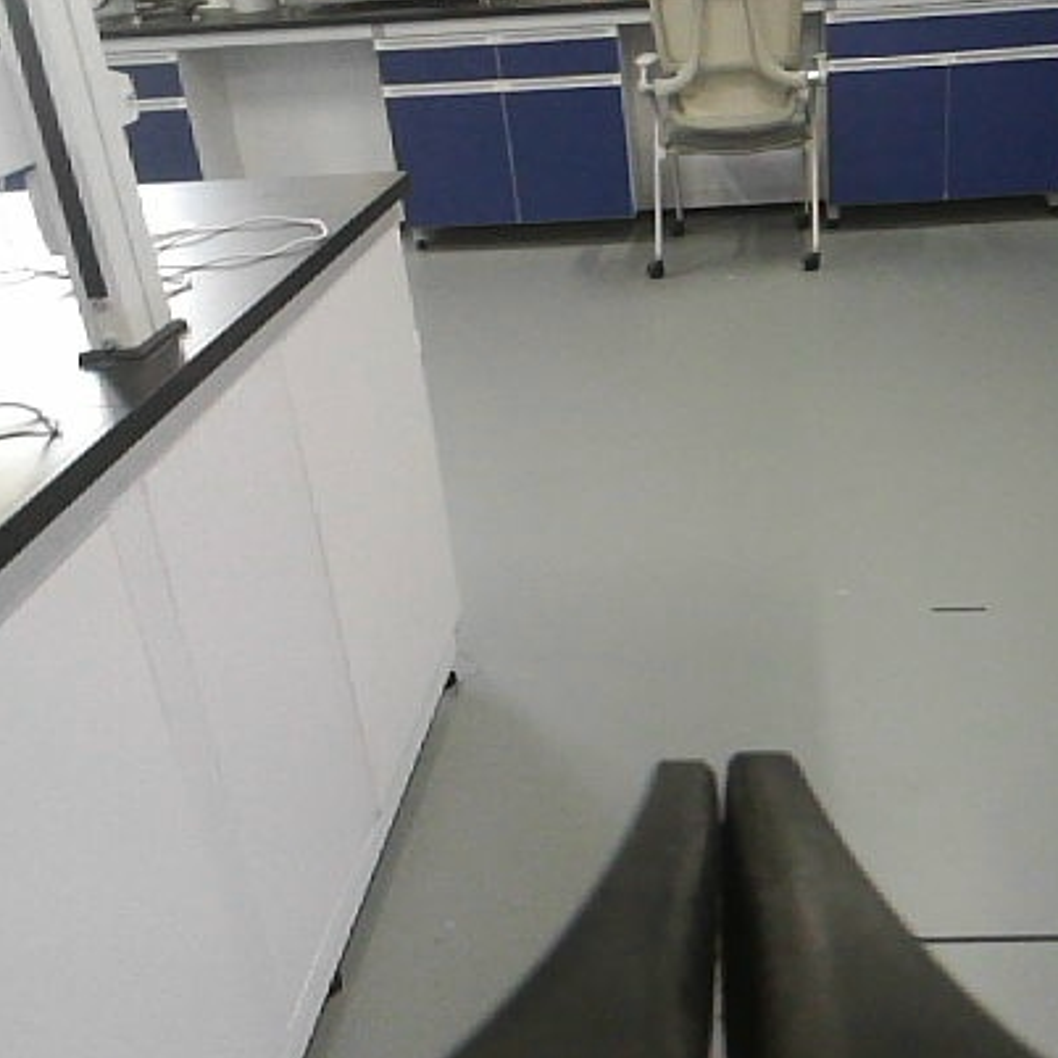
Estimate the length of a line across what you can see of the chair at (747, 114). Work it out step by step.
Actual size ~ 51.3 cm
Endpoints: (652, 118), (820, 111)
Size in the image = sqrt((820 - 652)**2 + (118 - 111)**2) = 168 px
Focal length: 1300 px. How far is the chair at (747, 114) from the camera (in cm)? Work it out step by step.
Depth = focal length * actual size / size in the image = 1300 * 51.3 / 168 = 397.0 cm
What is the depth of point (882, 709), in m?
1.936
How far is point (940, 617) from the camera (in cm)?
216.1
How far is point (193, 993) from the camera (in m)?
1.131
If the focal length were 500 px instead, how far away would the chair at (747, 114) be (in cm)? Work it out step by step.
Depth = focal length * actual size / size in the image = 500 * 51.3 / 168 = 152.7 cm
